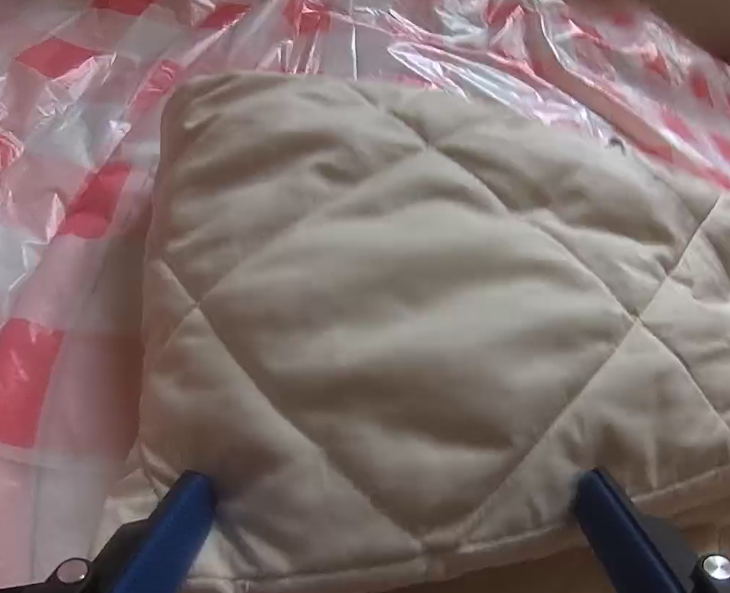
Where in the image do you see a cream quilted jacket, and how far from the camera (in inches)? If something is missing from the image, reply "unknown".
409,316, 4.3 inches
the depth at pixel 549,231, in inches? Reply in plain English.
5.0 inches from the camera.
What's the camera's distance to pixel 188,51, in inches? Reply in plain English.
About 11.4 inches.
